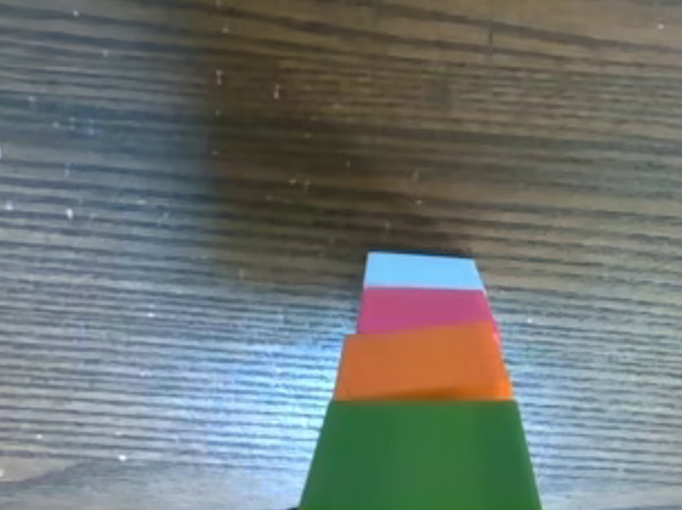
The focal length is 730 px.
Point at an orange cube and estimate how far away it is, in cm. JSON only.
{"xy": [429, 361], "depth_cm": 11.5}
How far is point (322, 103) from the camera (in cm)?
16.5
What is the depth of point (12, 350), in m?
0.182
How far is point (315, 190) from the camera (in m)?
0.171
